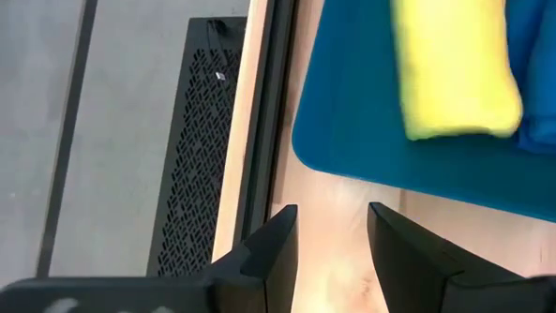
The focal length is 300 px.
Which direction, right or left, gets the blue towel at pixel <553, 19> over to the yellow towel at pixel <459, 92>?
Left
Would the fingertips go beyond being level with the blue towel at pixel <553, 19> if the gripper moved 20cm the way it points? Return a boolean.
True
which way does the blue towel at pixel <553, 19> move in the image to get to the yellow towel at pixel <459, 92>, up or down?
Down
